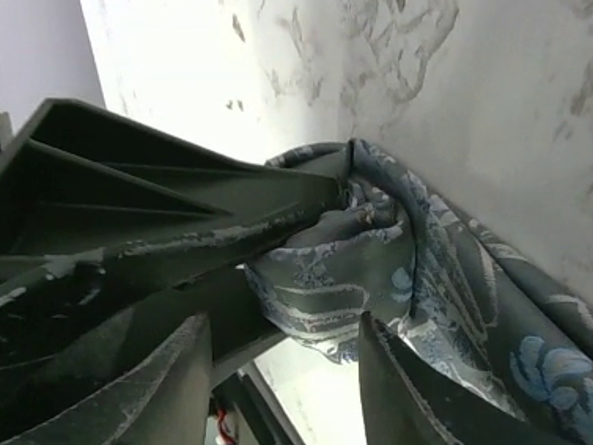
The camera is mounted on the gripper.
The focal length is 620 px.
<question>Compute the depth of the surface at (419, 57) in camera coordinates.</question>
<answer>Approx. 13.8 centimeters</answer>
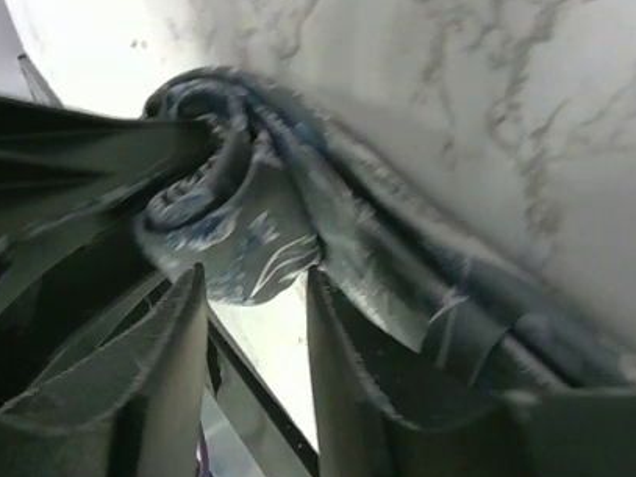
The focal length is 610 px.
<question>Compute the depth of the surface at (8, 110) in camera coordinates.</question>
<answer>Approx. 16.4 centimeters</answer>
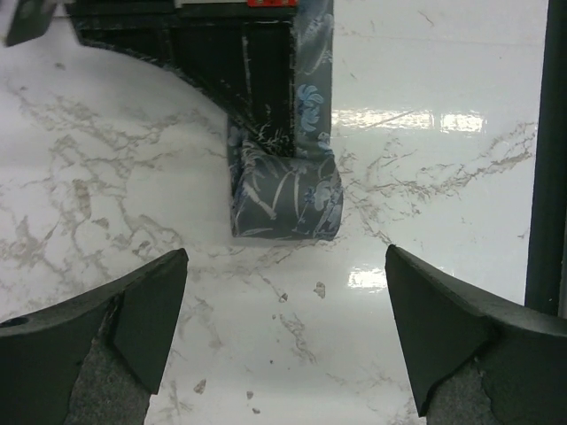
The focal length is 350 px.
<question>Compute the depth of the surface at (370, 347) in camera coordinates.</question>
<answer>Approx. 23.4 centimeters</answer>
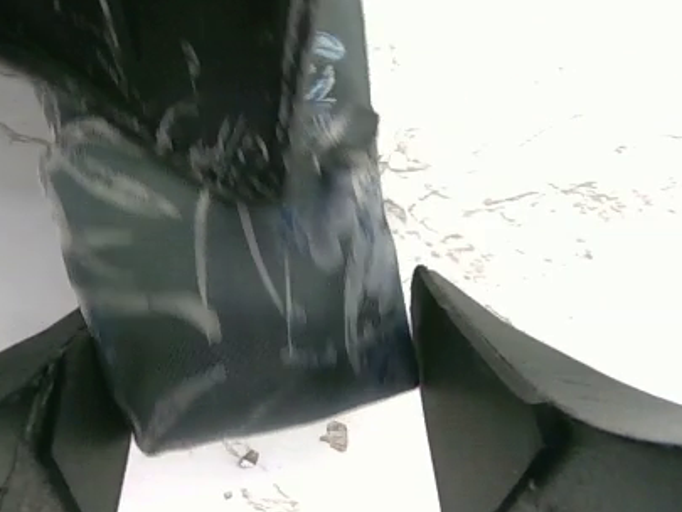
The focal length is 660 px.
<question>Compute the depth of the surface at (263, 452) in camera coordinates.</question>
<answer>Approx. 18.7 centimeters</answer>
